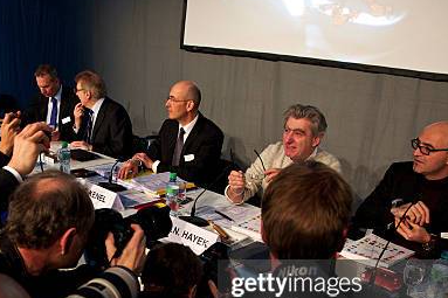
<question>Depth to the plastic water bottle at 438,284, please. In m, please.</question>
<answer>The camera is 1.745 m from the plastic water bottle at 438,284.</answer>
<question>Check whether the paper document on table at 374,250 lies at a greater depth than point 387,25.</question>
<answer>nope</answer>
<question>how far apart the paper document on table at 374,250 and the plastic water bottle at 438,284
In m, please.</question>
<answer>Somewhere around 0.311 m.</answer>
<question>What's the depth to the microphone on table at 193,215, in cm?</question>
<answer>The camera is 226.5 cm from the microphone on table at 193,215.</answer>
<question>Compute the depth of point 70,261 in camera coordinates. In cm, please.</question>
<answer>The camera is 134.1 cm from point 70,261.</answer>
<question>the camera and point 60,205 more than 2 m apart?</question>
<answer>nope</answer>
